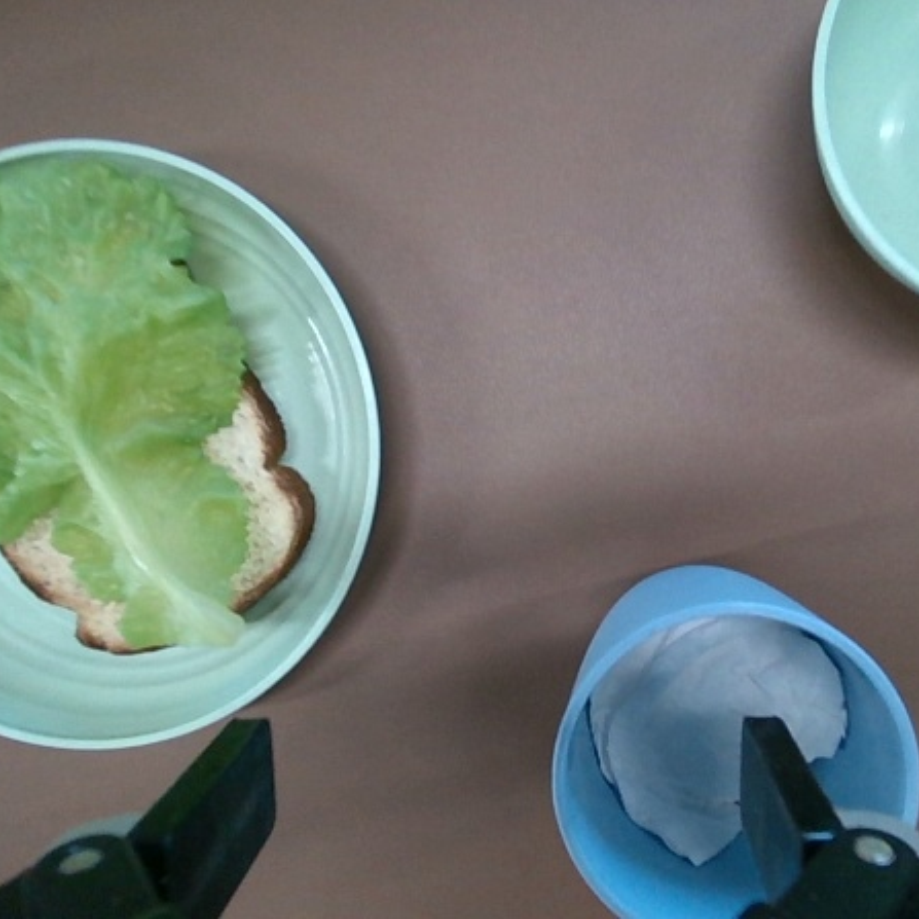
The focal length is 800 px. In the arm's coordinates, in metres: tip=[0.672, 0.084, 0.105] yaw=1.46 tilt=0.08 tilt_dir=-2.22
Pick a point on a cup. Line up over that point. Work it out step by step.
Cup: pixel (632, 872)
Spot straight below the gripper: (553, 599)
Error right in the image ≈ 0.025 m
Error up in the image ≈ -0.044 m
Image right, in the arm's axes = (cos(yaw), sin(yaw)) = (cos(1.46), sin(1.46)) = (0.111, 0.994)
Image up, in the arm's axes = (-sin(yaw), cos(yaw)) = (-0.994, 0.111)
Move = error right · image right + error up · image up = 0.025 · (0.111, 0.994) + (-0.044) · (-0.994, 0.111) = (0.047, 0.020) m
Goal = tip + move = (0.672, 0.084) + (0.047, 0.020) = (0.719, 0.104) m
Distance to move = √(0.047² + 0.020²) = 0.051 m
Lined up already (within 0.02 m)? 0.051 ≥ 0.02, so no
